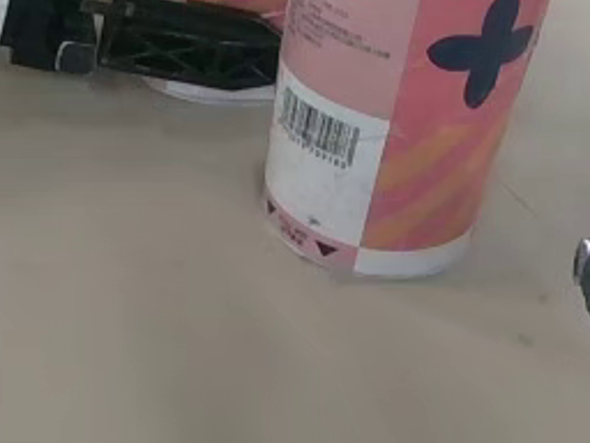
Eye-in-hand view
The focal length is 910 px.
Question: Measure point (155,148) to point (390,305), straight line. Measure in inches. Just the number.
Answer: 3.7

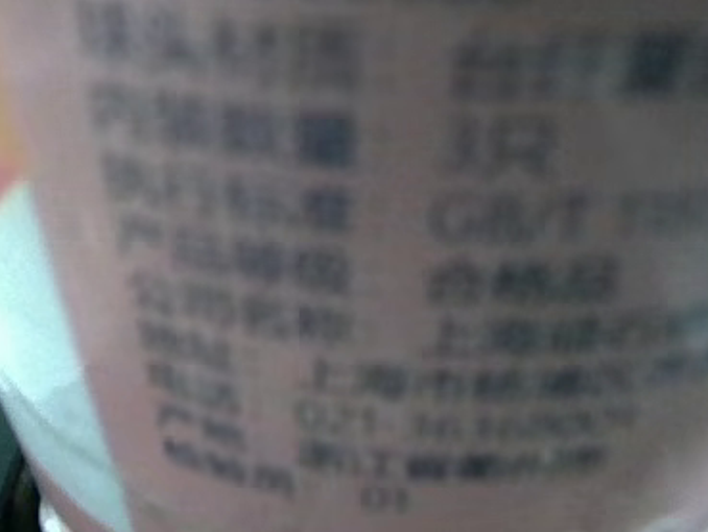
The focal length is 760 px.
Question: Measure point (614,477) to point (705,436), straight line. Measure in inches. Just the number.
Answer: 0.3

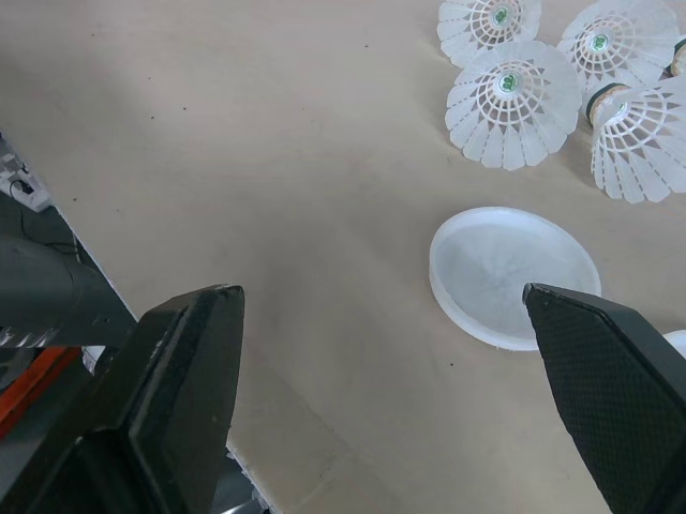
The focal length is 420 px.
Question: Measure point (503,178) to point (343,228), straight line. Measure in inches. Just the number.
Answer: 3.4

